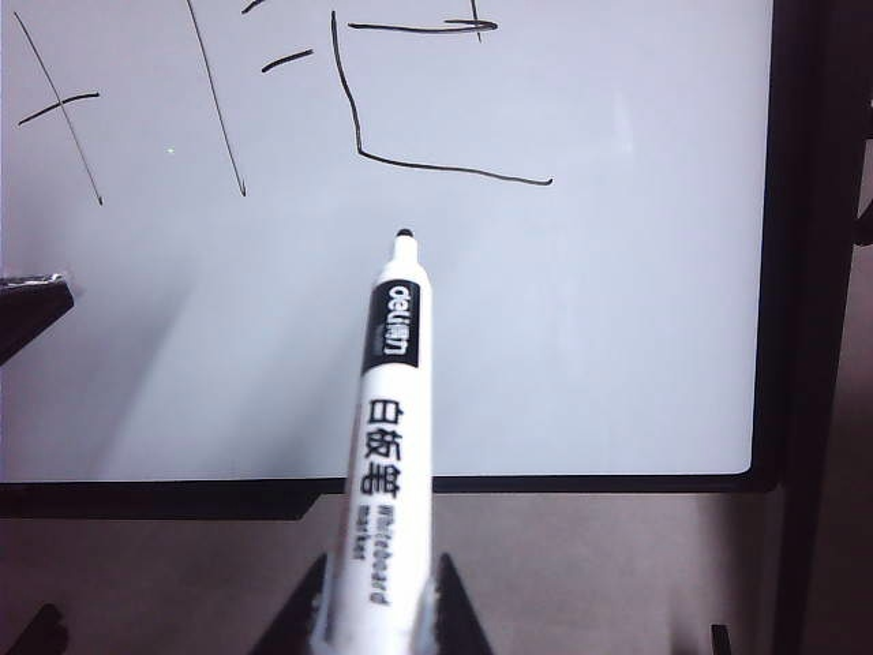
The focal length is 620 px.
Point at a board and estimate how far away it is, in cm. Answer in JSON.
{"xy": [574, 341], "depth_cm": 37.5}
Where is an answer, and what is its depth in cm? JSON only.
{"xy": [423, 97], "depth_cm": 31.1}
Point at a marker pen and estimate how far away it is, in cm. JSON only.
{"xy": [388, 449], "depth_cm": 10.4}
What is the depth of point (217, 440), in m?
0.479
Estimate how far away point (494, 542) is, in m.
1.229
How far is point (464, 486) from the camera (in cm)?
45.3
